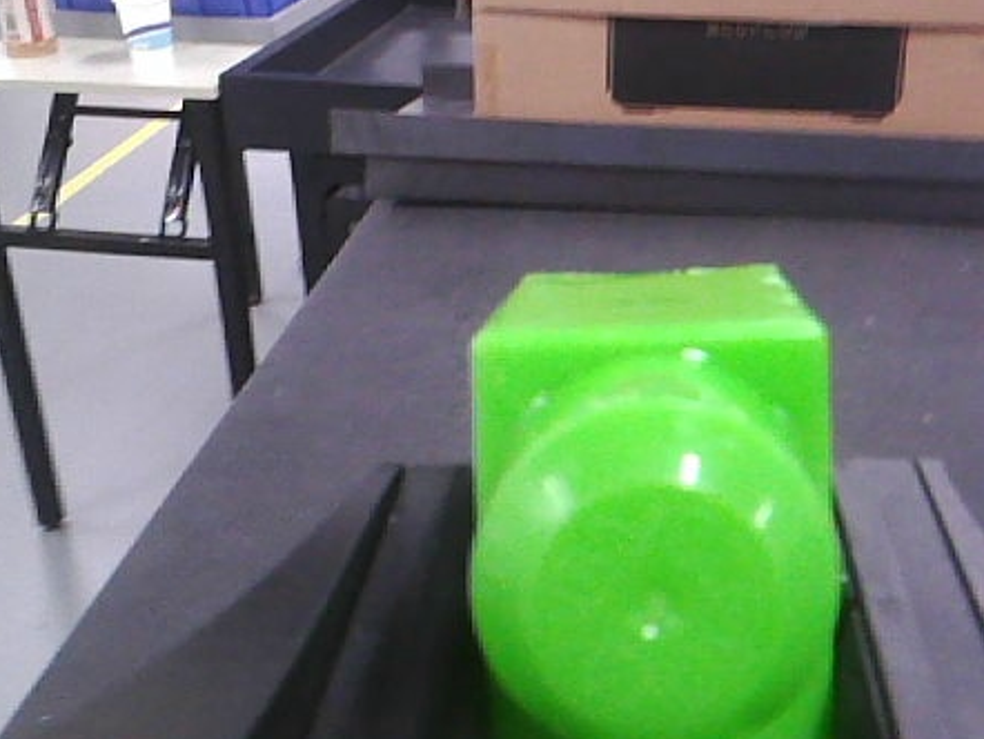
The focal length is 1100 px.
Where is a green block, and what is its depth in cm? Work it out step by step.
Pixel: (657, 566)
Endpoints: (477, 535), (833, 535)
Apparent span = 833 − 477 = 356 px
Physical span ≈ 2.7 cm
Distance from the camera = focal length × physical span / apparent span = 1100 × 2.7 / 356 = 8.3 cm
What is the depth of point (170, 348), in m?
2.046
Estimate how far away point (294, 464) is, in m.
0.619
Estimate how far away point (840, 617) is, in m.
0.085
